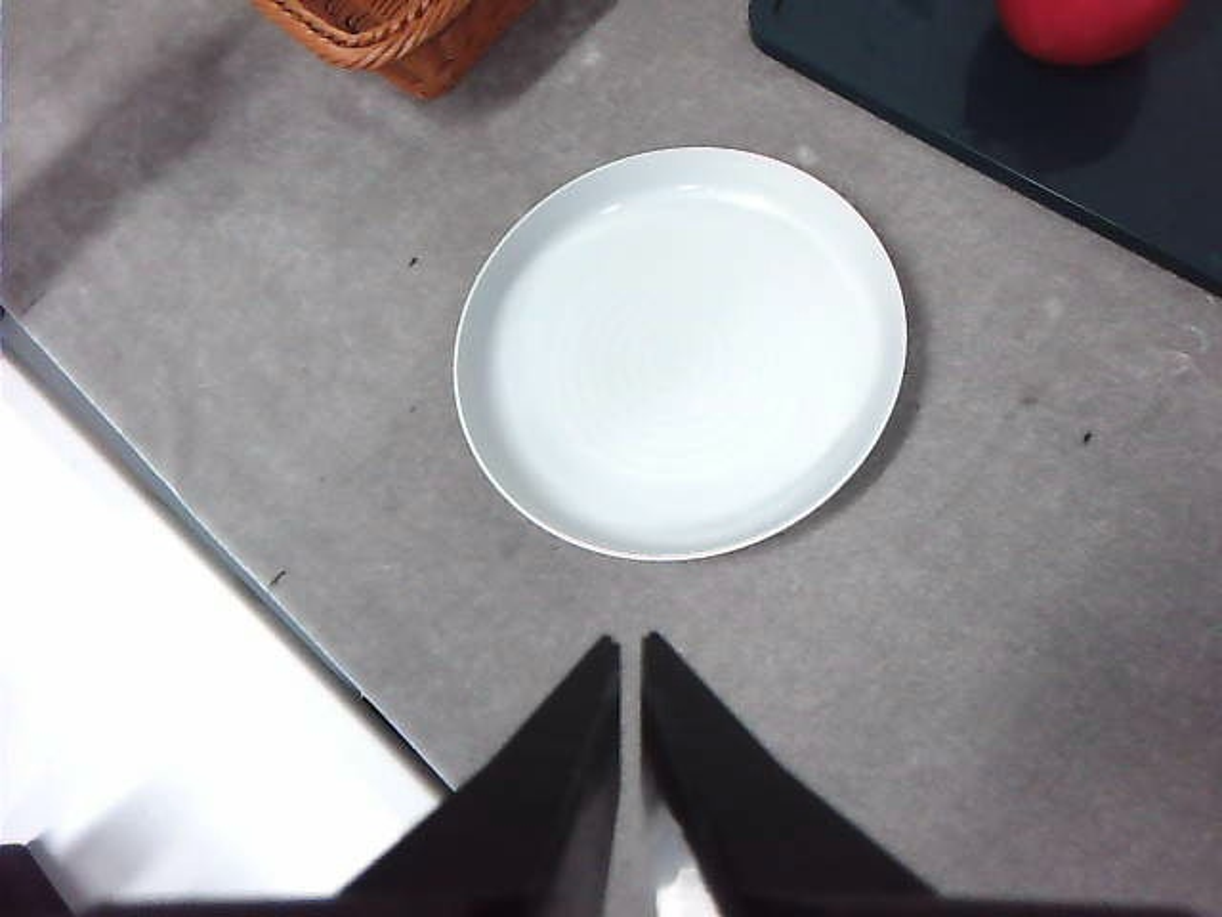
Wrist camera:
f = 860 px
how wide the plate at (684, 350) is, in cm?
18.6 centimeters
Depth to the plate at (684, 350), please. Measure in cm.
36.4 centimeters
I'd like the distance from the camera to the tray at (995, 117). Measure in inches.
14.5 inches
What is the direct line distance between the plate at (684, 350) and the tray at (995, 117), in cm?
16.6 centimeters
